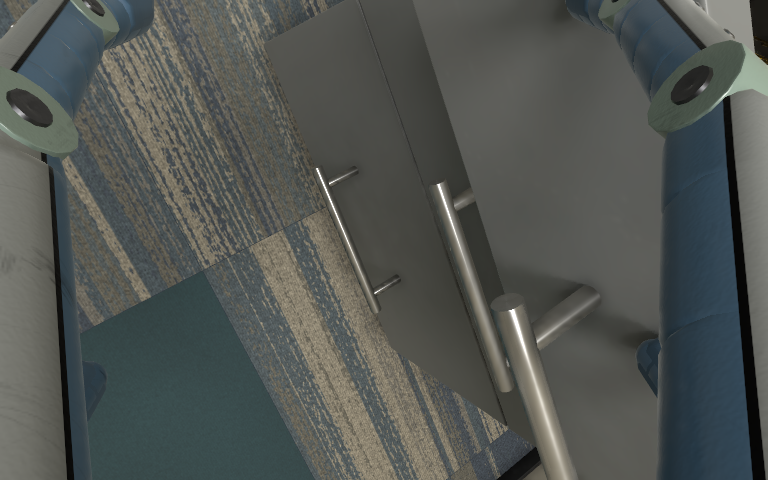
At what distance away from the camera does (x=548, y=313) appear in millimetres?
201

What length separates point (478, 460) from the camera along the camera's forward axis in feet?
2.996

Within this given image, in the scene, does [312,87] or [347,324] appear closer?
[312,87]

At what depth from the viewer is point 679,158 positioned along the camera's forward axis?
0.064 meters

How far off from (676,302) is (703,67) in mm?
35

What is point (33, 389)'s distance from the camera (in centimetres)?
4.5

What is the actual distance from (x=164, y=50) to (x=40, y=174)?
599 millimetres

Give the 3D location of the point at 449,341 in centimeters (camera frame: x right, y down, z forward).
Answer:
(6.7, 10.4, 55.7)

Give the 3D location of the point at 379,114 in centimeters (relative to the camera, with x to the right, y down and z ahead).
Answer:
(-0.4, -10.4, 45.0)

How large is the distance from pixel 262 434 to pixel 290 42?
49.1 cm

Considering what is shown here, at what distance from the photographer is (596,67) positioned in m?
0.159

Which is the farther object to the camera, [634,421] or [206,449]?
[206,449]

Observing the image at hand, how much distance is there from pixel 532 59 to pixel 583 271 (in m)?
0.082

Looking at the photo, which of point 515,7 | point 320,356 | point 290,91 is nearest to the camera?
point 515,7

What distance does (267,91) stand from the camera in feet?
2.129

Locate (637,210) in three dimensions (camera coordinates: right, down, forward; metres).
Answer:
(0.080, -0.009, 0.172)

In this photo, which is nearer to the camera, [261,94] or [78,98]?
[78,98]

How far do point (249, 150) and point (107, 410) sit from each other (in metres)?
0.340

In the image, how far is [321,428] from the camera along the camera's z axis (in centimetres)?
75.9

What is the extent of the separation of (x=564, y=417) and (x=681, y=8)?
0.231 m

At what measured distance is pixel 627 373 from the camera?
8.45 inches

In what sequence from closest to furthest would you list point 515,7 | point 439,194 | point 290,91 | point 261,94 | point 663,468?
1. point 663,468
2. point 515,7
3. point 439,194
4. point 290,91
5. point 261,94

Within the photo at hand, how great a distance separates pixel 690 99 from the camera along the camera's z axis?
0.223 feet
